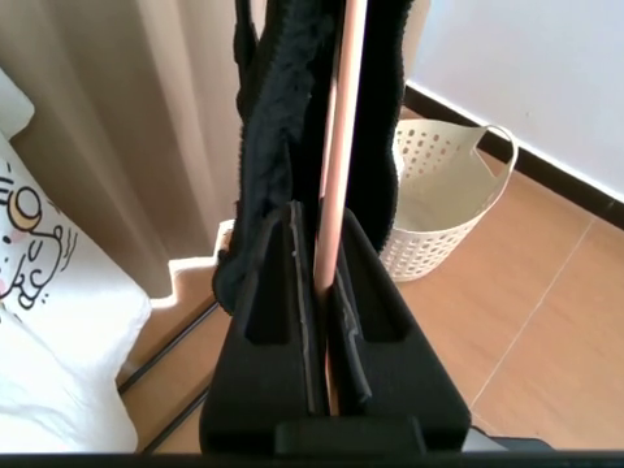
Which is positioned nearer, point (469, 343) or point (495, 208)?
point (469, 343)

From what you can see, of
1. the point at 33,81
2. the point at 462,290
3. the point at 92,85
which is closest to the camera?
the point at 33,81

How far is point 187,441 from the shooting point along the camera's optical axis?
1.01m

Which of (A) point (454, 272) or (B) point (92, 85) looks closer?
(B) point (92, 85)

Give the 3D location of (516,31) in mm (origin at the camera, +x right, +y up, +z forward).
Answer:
(576, 572, 1236)

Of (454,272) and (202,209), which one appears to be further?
(454,272)

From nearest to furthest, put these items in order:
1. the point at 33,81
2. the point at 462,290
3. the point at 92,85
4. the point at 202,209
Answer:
the point at 33,81 → the point at 92,85 → the point at 202,209 → the point at 462,290

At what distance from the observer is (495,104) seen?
141.9 cm

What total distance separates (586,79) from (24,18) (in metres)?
1.31

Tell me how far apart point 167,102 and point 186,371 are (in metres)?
0.71

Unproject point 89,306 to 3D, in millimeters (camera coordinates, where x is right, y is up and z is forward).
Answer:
(-353, -114, 640)

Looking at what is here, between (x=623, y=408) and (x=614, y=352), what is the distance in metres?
0.15

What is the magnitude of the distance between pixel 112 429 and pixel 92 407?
7.6cm

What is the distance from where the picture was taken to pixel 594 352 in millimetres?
1221

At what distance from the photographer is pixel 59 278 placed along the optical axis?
56.3 centimetres

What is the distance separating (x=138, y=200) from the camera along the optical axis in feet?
3.12

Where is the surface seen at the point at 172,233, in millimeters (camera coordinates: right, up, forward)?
(-371, 2, 1097)

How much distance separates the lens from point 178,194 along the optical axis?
0.96 meters

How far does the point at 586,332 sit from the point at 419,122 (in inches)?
29.91

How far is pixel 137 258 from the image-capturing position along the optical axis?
927 mm

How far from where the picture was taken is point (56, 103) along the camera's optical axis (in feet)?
1.85

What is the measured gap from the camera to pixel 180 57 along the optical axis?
74.3 cm

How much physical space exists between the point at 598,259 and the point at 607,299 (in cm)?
13.2
